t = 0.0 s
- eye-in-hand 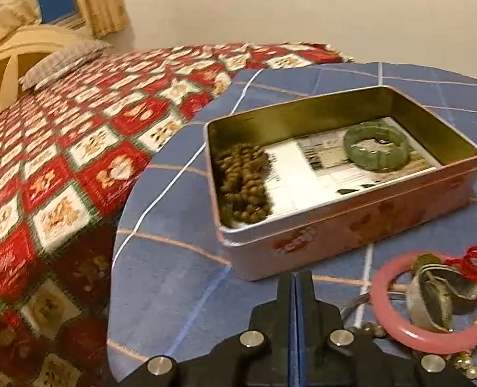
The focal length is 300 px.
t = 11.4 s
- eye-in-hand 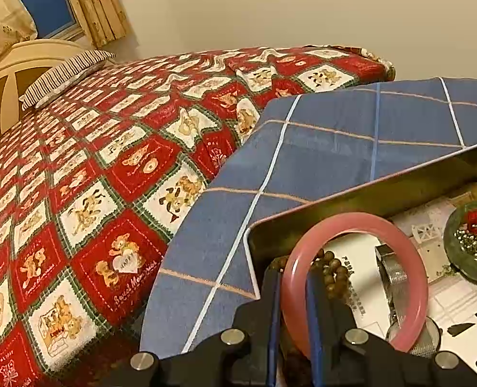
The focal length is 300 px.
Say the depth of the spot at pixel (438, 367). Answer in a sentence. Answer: From the viewpoint of this photo, the spot at pixel (438, 367) is 2 inches away.
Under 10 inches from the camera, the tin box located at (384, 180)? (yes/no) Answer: yes
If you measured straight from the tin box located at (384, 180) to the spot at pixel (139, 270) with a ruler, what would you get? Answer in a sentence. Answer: Between the tin box located at (384, 180) and the spot at pixel (139, 270), the distance is 9 inches.
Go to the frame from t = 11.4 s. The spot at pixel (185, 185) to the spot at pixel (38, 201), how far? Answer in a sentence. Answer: The estimated distance from the spot at pixel (38, 201) to the spot at pixel (185, 185) is 11 inches.
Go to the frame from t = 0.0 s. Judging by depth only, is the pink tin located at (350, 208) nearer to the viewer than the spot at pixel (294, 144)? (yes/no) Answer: yes
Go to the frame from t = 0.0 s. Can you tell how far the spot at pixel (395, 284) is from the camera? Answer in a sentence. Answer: The picture puts the spot at pixel (395, 284) at a depth of 6 inches.
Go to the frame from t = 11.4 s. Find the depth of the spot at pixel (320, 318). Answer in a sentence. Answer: Relative to the camera, the spot at pixel (320, 318) sits at a depth of 3 inches.
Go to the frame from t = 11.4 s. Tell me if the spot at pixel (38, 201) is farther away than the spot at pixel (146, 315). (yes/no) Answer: yes
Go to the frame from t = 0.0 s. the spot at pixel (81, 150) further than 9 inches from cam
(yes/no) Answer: yes
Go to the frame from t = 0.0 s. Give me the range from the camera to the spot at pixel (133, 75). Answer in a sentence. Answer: The depth of the spot at pixel (133, 75) is 31 inches.
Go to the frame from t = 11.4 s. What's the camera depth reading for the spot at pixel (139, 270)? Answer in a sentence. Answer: The depth of the spot at pixel (139, 270) is 10 inches.
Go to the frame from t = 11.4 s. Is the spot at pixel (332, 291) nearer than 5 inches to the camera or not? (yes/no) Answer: no
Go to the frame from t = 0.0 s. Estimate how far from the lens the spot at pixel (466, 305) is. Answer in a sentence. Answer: In camera coordinates, the spot at pixel (466, 305) has a depth of 5 inches.
